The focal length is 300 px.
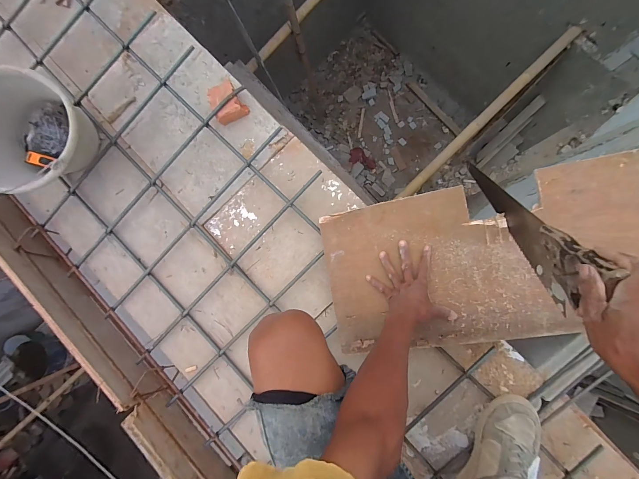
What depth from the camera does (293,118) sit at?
2.711 m

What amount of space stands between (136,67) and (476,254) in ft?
3.173

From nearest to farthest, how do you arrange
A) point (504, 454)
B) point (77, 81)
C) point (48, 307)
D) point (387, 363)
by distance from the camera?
point (387, 363) → point (504, 454) → point (48, 307) → point (77, 81)

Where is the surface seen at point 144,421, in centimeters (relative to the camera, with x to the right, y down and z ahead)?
(-39.0, 40.6, 68.1)

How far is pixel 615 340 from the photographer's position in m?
0.316

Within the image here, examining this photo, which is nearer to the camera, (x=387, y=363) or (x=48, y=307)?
(x=387, y=363)

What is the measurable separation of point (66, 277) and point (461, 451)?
1036mm

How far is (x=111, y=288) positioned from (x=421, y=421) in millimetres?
808

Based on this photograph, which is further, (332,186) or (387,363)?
(332,186)

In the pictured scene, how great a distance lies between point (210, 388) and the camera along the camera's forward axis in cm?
73.5

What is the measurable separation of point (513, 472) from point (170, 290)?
31.62 inches

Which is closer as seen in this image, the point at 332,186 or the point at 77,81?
the point at 332,186

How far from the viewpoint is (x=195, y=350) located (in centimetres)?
74.2

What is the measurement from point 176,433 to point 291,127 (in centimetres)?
241.0

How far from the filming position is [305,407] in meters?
0.376

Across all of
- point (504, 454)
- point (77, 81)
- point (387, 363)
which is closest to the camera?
point (387, 363)

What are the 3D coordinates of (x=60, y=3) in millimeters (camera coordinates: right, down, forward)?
(-722, -658, 843)

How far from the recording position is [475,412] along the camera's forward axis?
2.126 feet

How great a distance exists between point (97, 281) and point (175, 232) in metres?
0.255

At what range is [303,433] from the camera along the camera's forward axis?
1.240 feet

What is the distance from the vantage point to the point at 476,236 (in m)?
0.598

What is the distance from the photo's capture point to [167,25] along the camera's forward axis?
0.799 meters

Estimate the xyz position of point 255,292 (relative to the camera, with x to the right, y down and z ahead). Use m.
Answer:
(-0.155, 0.126, 0.728)
